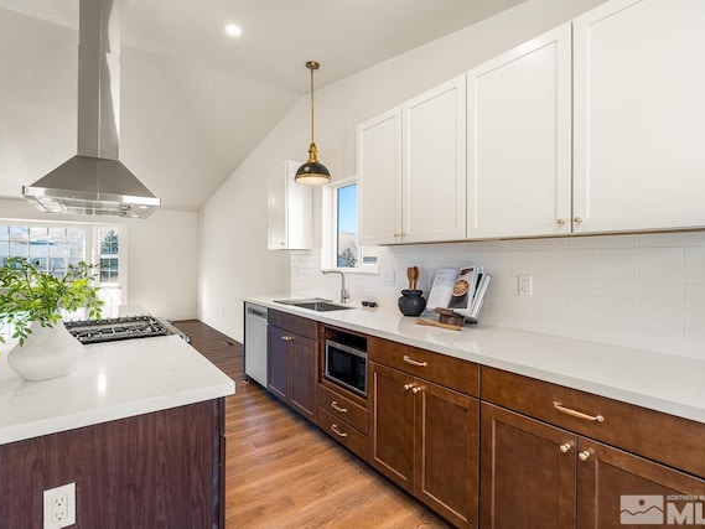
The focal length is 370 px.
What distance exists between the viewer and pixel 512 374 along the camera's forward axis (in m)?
1.44

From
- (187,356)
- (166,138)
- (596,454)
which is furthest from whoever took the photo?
(166,138)

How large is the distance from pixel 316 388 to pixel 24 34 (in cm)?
374

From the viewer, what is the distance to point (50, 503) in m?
0.97

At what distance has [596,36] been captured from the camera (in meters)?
1.46

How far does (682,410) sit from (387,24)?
2634 millimetres

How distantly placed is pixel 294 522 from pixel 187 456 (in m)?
0.94

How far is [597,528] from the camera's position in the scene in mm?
1198

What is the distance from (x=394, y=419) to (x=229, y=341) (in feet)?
13.8

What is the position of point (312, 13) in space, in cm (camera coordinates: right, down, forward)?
(-27, -169, 246)

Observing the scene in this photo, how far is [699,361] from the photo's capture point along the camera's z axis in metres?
1.46

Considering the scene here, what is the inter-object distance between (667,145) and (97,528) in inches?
85.8

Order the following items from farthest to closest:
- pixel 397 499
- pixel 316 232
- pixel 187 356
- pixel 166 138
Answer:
pixel 166 138 → pixel 316 232 → pixel 397 499 → pixel 187 356

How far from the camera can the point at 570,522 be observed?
127cm

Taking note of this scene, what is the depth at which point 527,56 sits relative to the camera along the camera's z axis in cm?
170

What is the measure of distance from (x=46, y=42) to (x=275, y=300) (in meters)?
2.95

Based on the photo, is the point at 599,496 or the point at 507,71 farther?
the point at 507,71

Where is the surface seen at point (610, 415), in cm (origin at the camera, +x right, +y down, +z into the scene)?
(81, 48, 117)

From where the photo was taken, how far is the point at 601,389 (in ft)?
3.87

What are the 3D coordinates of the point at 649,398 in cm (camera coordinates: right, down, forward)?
(86, 39, 108)

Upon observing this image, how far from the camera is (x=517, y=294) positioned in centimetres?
207

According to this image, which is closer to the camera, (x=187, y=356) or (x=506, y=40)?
(x=187, y=356)

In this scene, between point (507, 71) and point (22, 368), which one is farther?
point (507, 71)
